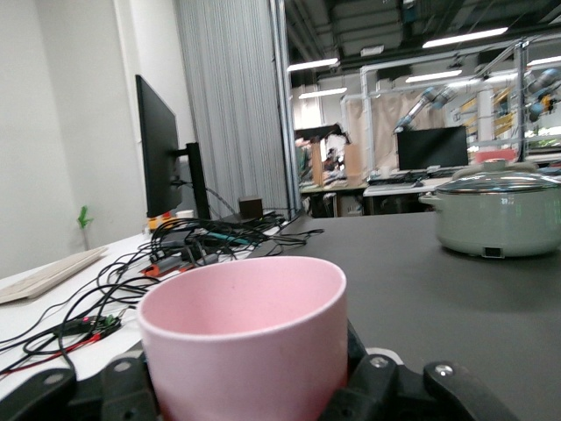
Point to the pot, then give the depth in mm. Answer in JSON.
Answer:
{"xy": [500, 219], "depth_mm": 640}

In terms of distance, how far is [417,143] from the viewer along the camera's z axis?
9.010 feet

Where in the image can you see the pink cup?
(245, 333)

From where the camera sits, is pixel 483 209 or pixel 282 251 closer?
pixel 483 209

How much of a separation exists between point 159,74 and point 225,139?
0.638 meters

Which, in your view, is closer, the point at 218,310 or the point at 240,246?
the point at 218,310

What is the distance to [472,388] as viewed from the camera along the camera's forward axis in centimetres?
9.8

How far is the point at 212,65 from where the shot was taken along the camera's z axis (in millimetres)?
2594

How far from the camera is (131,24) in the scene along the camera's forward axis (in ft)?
7.022

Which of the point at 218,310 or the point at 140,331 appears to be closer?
the point at 140,331

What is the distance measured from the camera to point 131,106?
7.256 feet

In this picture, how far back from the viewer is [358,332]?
1.464ft

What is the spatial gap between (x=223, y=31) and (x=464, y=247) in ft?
8.156

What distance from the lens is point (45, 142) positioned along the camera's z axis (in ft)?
7.385

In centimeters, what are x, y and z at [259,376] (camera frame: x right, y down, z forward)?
(-0.7, 4.8, 9.9)

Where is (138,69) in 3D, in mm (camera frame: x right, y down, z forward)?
(-930, -929, 2171)

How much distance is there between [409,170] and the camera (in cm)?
275.6

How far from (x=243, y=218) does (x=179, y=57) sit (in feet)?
6.431
